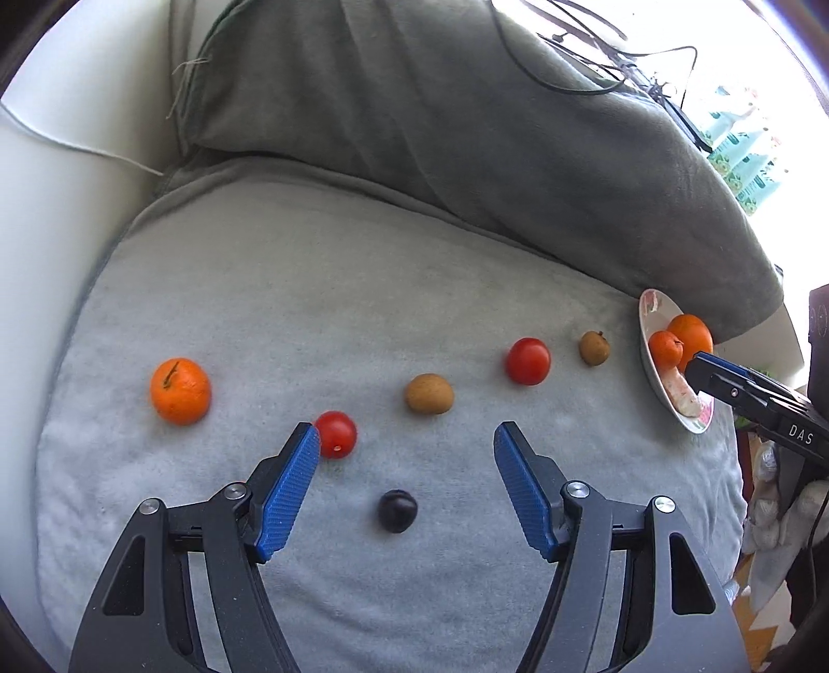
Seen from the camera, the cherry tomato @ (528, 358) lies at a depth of 8.0 in.
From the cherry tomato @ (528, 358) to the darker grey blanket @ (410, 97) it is 8.0 in.
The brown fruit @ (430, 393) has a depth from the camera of 7.0 in.
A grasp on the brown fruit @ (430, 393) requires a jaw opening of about 1.1 in.
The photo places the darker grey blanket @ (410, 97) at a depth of 7.0 in.
